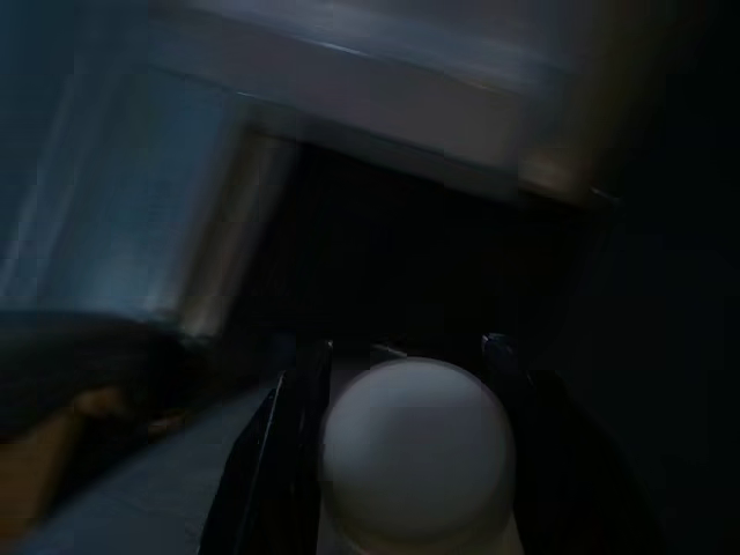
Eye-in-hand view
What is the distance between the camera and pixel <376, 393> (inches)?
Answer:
3.2 inches
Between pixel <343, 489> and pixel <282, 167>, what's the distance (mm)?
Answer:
786 millimeters
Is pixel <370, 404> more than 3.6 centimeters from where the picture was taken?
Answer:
Yes
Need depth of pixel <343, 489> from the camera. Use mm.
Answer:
74 millimeters
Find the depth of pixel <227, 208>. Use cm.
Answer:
79.3 centimeters
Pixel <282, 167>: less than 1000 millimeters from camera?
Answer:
Yes
